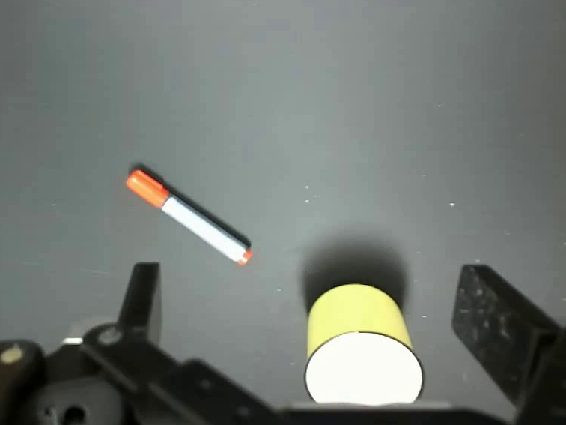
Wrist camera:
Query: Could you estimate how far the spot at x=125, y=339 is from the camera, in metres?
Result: about 0.111 metres
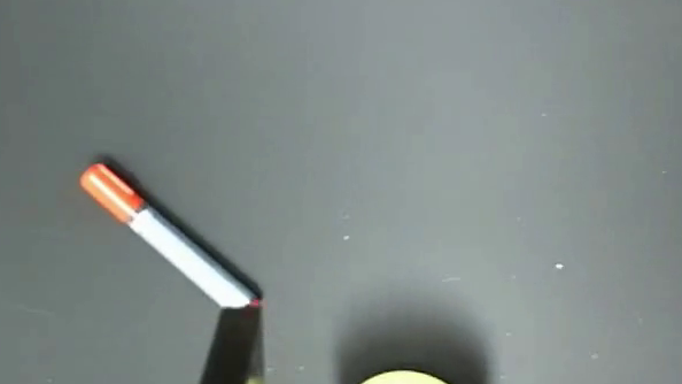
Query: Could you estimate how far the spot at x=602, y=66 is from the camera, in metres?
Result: about 0.434 metres
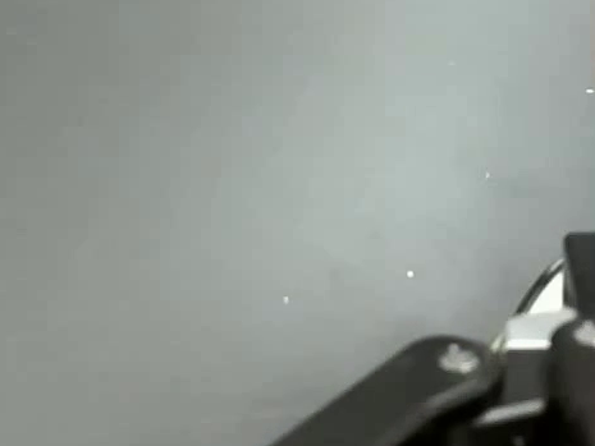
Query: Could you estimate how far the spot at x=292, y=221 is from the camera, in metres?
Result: about 0.293 metres
